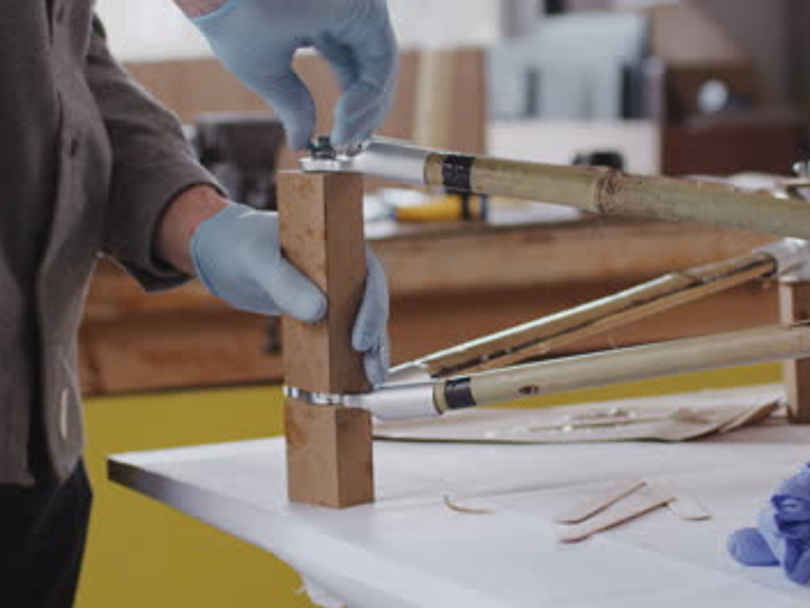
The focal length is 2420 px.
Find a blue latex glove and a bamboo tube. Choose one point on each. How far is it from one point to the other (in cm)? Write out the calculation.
Blue latex glove: at (281, 284), depth: about 167.3 cm
Bamboo tube: at (587, 316), depth: about 179.8 cm
Gap in the image plane: about 22.7 cm
Depth gap = 179.8 - 167.3 = 12.5 cm
Total distance = sqrt(gap in the image plane^2 + depth gap^2) = sqrt(22.7^2 + 12.5^2) = 25.9 cm
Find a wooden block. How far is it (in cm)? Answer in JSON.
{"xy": [325, 342], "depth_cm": 167.2}
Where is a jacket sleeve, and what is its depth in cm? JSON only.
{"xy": [139, 166], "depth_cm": 189.1}
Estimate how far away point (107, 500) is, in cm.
234.8
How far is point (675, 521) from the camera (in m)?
1.598
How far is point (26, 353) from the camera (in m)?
1.765
